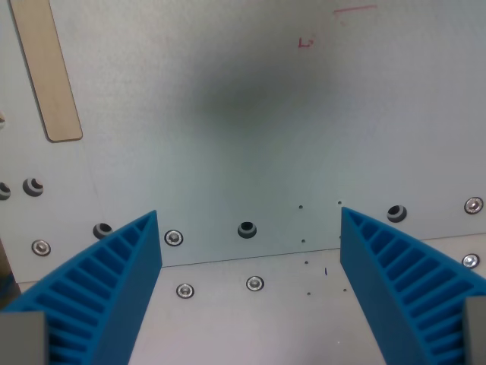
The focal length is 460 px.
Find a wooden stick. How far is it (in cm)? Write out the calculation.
Location: (47, 68)
Edge pixels: (29, 73), (65, 64)
Size in pixels = √((65 - 29)² + (73 - 64)²) = 37 px
True size ≈ 3.0 cm
Distance from the camera = focal length · true size / size in pixels = 460 · 3.0 / 37 = 37.3 cm
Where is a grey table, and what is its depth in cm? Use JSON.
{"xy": [228, 137], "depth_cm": 39.6}
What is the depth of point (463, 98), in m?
0.388
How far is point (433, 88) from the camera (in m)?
0.385
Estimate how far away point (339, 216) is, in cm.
42.6
